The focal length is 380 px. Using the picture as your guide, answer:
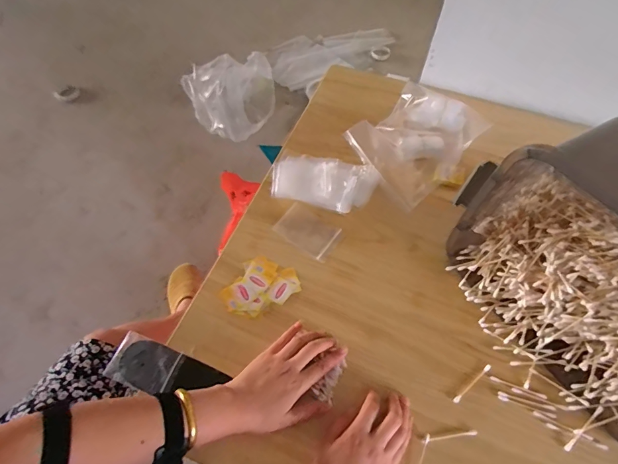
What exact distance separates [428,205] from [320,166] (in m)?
0.198

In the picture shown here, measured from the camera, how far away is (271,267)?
0.608 meters

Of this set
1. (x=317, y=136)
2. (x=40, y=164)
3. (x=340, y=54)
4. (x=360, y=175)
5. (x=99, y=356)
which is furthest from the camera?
(x=340, y=54)

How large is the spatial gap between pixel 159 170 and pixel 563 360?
1.214 m

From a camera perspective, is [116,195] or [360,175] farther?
[116,195]

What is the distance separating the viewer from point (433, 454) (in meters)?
0.475

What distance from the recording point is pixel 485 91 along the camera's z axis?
837mm

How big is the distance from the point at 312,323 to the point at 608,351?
0.380 m

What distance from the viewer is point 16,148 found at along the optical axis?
3.698 ft

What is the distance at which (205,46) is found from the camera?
1488 millimetres

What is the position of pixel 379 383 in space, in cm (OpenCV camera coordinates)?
(9.7, 20.9, 52.8)

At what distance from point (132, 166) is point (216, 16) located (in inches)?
27.61

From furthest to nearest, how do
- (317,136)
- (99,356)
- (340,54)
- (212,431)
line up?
(340,54) → (317,136) → (99,356) → (212,431)

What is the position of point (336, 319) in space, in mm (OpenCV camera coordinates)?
(41, 132, 577)

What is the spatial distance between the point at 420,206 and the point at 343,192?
135 millimetres

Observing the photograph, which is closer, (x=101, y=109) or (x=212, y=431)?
(x=212, y=431)

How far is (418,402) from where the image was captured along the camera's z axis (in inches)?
20.12

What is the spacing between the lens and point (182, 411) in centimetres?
42.3

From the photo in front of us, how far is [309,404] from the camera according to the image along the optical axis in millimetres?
491

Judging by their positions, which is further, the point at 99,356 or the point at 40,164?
the point at 40,164

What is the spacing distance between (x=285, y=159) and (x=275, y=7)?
1.247 m

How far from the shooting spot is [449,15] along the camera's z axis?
70.4 cm

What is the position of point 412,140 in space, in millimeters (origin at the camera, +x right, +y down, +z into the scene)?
(187, -164, 688)
